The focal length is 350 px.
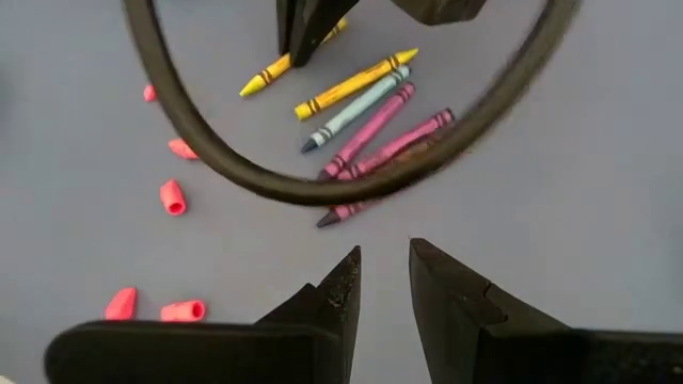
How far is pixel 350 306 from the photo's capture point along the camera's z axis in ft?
0.219

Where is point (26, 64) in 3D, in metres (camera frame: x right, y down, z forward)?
(-0.249, -0.102, 0.268)

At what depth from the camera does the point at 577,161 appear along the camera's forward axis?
0.197 m

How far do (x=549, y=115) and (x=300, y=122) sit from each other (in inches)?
6.06

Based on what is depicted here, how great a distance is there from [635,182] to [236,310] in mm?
229

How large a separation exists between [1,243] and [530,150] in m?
0.324

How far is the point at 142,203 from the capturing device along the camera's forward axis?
21.1 cm

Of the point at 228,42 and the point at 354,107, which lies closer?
the point at 354,107

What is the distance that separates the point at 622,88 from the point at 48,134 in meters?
0.382

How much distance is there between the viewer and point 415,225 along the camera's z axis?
19.1 centimetres

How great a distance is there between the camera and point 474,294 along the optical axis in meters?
0.069

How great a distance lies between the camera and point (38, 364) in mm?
181

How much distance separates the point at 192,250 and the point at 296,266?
61 mm

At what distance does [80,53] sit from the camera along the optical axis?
0.876 feet

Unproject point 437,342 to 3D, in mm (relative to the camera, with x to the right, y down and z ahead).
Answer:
(21, 33, 78)

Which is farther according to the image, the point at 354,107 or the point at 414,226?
the point at 354,107

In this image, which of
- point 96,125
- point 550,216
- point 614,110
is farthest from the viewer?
point 96,125

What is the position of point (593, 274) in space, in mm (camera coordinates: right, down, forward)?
(126, 40, 173)

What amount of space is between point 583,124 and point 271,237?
0.196 metres

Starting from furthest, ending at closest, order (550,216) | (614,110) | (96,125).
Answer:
(96,125), (614,110), (550,216)

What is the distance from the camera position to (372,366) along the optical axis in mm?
166

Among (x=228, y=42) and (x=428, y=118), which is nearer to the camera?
(x=428, y=118)

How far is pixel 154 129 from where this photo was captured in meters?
0.232
